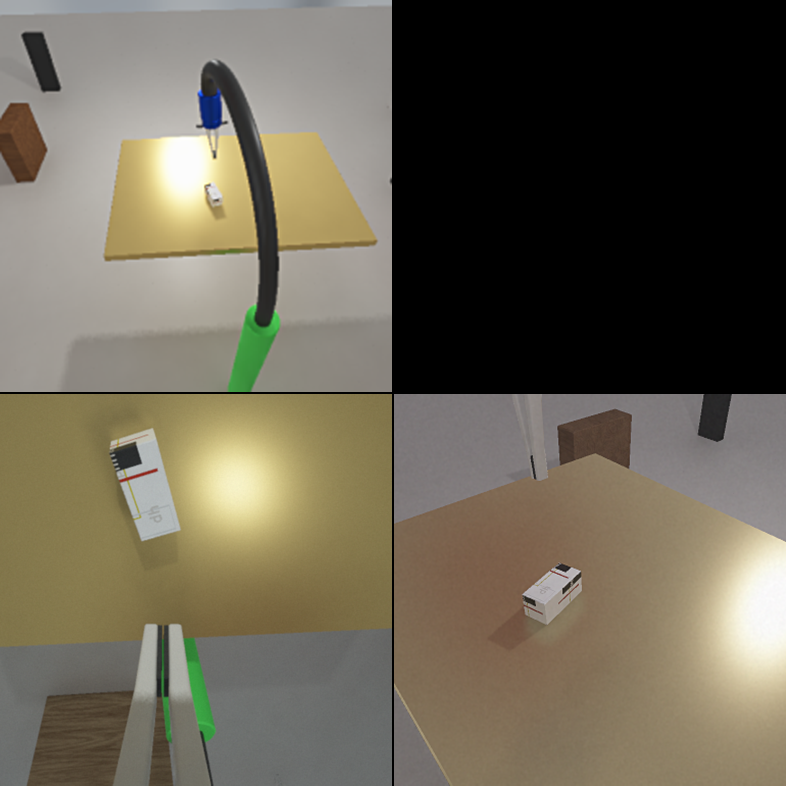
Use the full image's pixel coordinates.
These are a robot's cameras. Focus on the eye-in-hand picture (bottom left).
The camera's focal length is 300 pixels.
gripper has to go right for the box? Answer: No.
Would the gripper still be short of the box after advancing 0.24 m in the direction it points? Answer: No.
